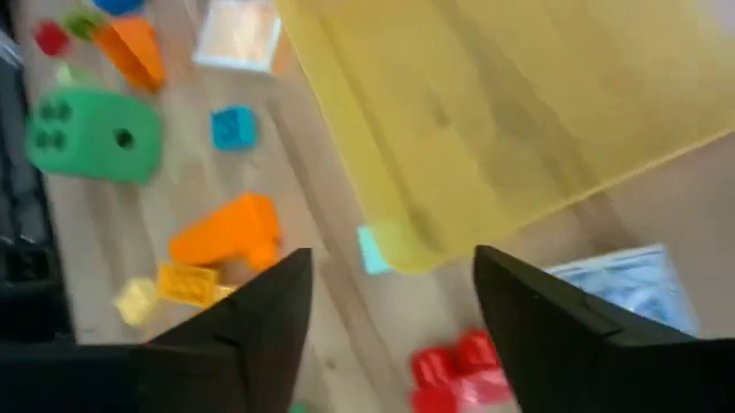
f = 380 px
Which way, right or left, should a helper shove the green die seen at (93,139), as seen by the camera, so the gap between it and the gripper grows?
Left
A person stands in front of the camera, facing it. Which of their hands, right or left, is nearer to the green die seen at (93,139)?
Right
In the camera's view, which direction should the gripper travel to get farther from the blue block seen at (233,121), right or left?
Right
